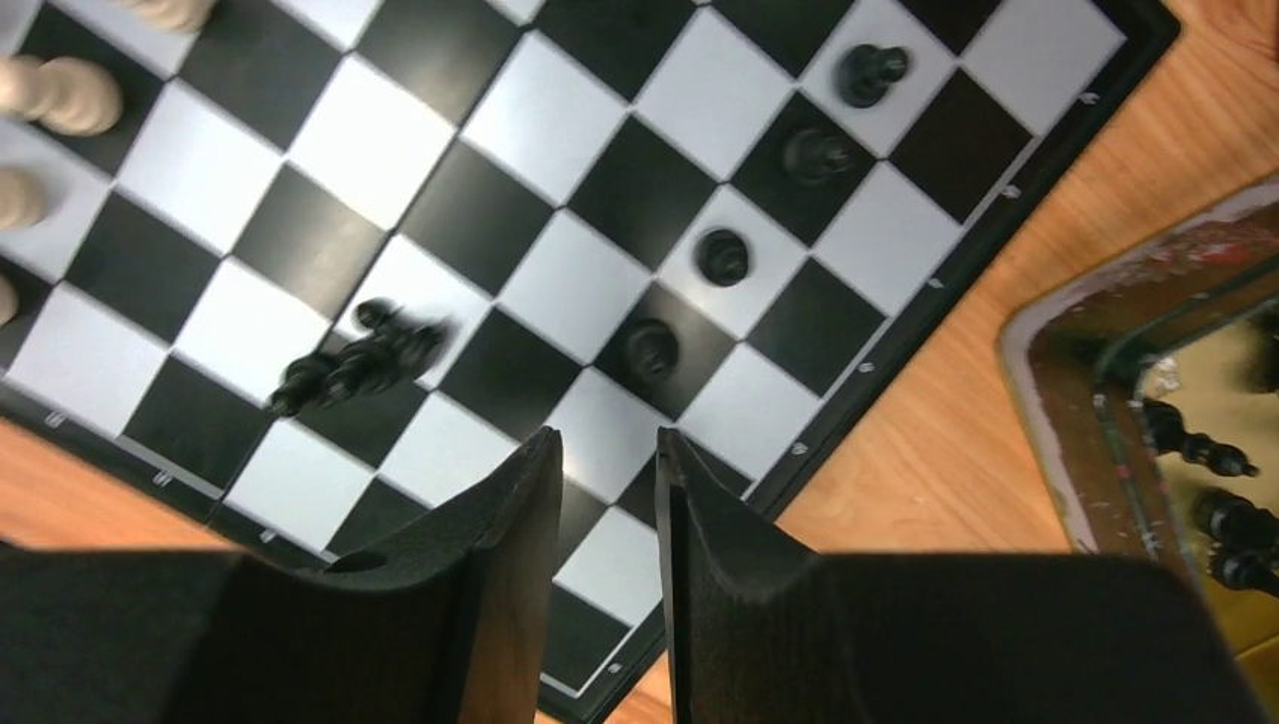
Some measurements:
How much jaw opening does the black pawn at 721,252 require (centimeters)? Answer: 1.4
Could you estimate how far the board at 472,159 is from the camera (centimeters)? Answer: 17.0
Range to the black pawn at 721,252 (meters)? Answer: 0.174
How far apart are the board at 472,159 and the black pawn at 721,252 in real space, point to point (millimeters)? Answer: 70
